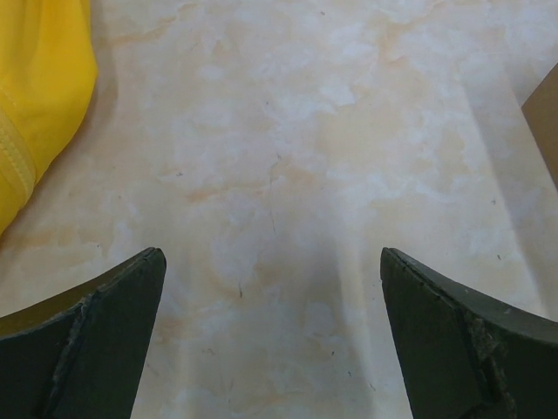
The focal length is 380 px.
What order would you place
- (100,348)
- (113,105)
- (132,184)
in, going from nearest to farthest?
(100,348), (132,184), (113,105)

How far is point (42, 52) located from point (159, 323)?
6.15 inches

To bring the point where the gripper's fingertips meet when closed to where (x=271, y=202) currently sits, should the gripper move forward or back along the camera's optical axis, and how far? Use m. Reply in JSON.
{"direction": "forward", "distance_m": 0.055}

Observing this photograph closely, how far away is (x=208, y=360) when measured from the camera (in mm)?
178

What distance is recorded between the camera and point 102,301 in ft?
0.31

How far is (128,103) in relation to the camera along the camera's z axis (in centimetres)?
23.6

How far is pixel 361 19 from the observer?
0.24m

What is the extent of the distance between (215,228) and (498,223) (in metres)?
0.14

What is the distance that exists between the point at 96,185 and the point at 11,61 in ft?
0.24

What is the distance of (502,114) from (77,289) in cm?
22.5

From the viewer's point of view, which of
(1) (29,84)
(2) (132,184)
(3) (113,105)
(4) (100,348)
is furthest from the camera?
(3) (113,105)

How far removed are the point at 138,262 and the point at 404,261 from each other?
0.09 metres

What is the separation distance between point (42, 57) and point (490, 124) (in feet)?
0.81

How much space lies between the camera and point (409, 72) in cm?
22.8

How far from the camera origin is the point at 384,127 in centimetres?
21.6

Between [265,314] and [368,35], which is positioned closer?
[265,314]

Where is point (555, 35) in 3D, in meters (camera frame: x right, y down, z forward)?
(0.167, -0.105, 0.229)

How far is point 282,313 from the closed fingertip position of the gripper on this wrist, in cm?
4.7

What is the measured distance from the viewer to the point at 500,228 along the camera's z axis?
0.19 m

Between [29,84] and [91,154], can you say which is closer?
[29,84]

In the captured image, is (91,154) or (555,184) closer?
(555,184)

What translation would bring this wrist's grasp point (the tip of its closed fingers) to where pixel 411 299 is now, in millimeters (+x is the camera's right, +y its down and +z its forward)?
(44, 9, -32)

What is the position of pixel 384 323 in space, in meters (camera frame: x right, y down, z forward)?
(0.049, 0.054, 0.178)

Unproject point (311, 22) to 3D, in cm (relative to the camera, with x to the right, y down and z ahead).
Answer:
(2.1, -12.3, 24.8)

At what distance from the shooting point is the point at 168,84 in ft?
0.79

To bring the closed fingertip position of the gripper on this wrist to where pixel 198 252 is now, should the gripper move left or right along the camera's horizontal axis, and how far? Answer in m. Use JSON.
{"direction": "left", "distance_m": 0.039}

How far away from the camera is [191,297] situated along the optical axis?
0.623 ft
